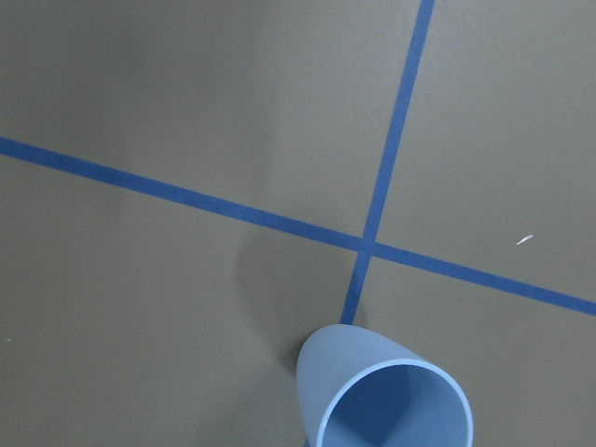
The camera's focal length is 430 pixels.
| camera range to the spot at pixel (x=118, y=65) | 267 millimetres. |
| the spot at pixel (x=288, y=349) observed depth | 298 millimetres. |
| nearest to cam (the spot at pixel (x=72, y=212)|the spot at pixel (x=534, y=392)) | The spot at pixel (x=72, y=212). |
